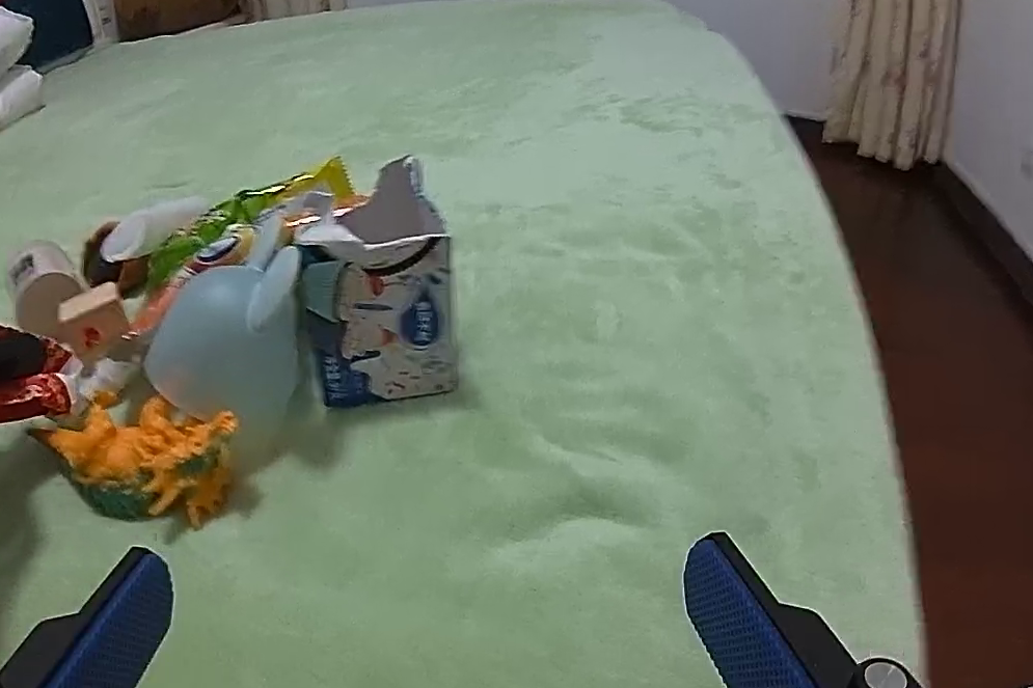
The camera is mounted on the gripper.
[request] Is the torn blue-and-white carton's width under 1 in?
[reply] No
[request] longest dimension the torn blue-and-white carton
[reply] 3.1 in
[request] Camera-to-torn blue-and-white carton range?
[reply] 8.7 in
